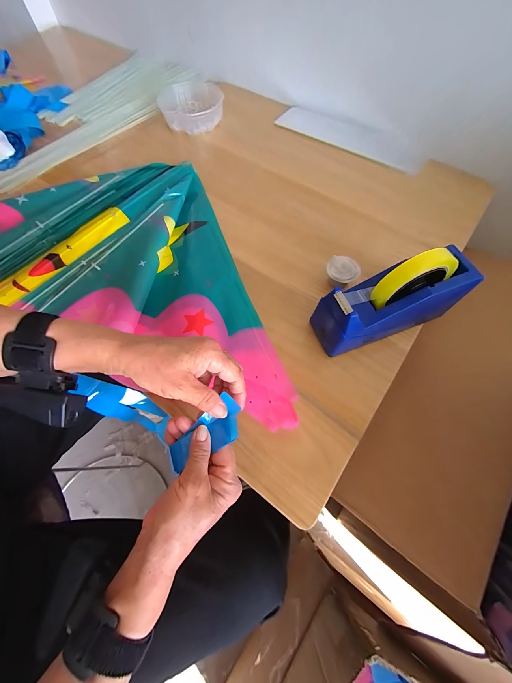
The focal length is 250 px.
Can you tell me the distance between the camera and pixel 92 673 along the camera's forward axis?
174mm

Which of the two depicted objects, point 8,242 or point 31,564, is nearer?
point 31,564

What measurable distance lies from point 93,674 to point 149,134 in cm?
91.0

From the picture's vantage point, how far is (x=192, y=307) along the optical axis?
0.38 metres

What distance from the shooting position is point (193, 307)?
1.259 feet

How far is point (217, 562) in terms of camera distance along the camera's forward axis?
11.56 inches

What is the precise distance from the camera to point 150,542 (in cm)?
20.7

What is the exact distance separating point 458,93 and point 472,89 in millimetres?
23

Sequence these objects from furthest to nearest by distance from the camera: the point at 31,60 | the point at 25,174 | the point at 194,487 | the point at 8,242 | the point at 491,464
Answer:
the point at 31,60, the point at 25,174, the point at 8,242, the point at 491,464, the point at 194,487

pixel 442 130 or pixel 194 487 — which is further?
pixel 442 130

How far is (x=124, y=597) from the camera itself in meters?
0.19

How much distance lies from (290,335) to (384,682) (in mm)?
535

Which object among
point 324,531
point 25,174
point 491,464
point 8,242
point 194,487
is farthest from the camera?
point 324,531

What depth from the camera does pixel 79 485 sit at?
0.76 metres

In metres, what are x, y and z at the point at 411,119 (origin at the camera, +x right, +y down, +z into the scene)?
(0.369, -0.529, 0.603)

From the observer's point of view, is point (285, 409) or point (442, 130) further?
point (442, 130)

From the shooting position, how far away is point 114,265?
0.43 m

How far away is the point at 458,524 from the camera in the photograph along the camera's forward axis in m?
0.30

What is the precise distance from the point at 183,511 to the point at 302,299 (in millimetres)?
330

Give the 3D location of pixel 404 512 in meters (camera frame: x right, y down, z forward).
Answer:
(0.191, 0.219, 0.325)

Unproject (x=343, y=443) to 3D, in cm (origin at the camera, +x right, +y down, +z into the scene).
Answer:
(11.2, 13.0, 32.6)

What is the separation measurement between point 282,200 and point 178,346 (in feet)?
1.45

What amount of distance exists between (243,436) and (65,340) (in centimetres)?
22.5
